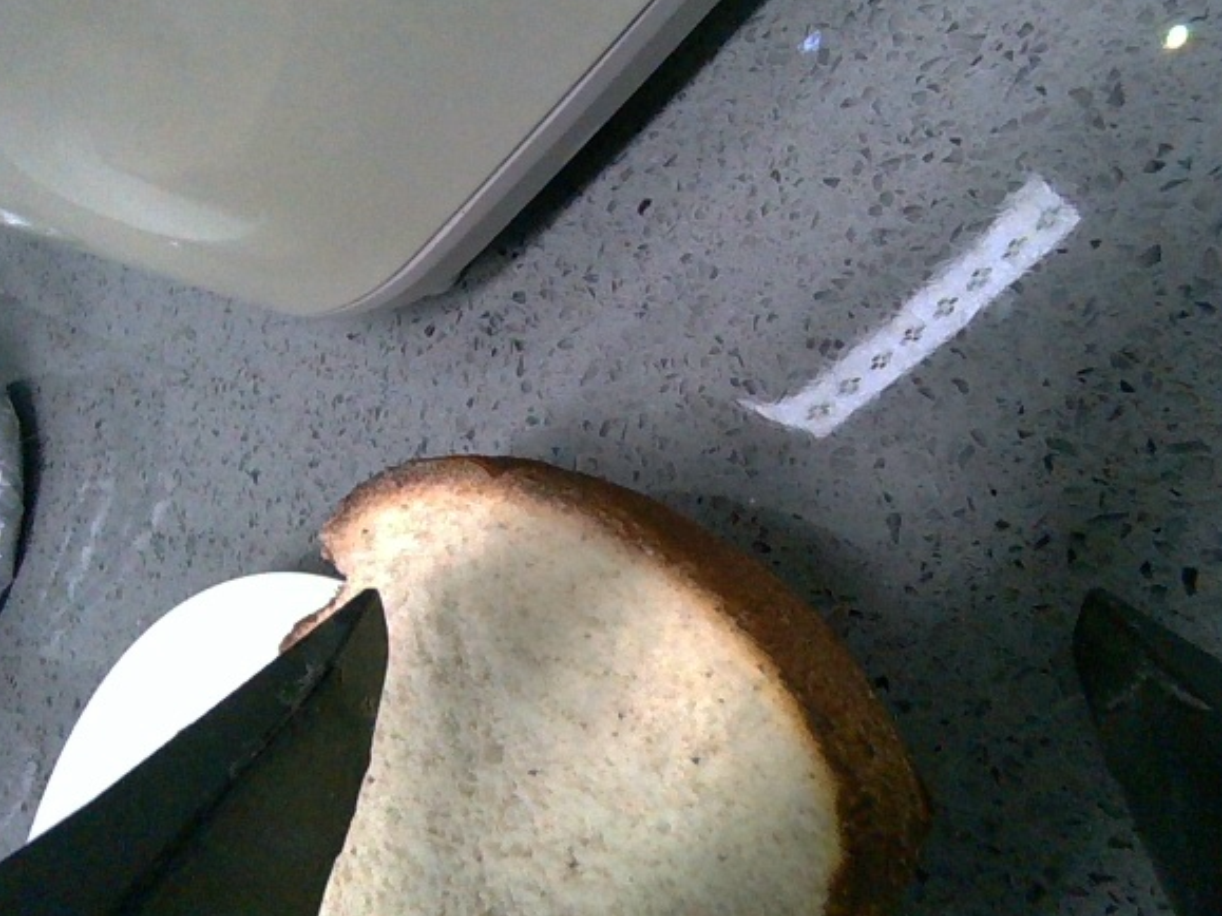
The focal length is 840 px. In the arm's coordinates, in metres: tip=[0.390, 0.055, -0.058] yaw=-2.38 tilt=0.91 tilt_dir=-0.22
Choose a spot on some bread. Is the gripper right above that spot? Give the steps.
Bread: at (629, 735)
Going straight down, the gripper lands at: (712, 618)
Gap right in the picture: about -0.005 m
Gap up in the picture: about -0.013 m
Picture right, in the arm's axes = (cos(yaw), sin(yaw)) = (cos(-2.38), sin(-2.38)) = (-0.724, -0.690)
Picture up, in the arm's axes = (-sin(yaw), cos(yaw)) = (0.690, -0.724)
Move = gap right * picture right + gap up * picture up = -0.005 * (-0.724, -0.690) + (-0.013) * (0.690, -0.724) = (-0.005, 0.013) m
New position = tip + move = (0.390, 0.055) + (-0.005, 0.013) = (0.385, 0.068) m
Distance to move = sqrt((-0.005)^2 + 0.013^2) = 0.014 m
Lined up (within 0.02 m)? 0.014 < 0.02, so yes
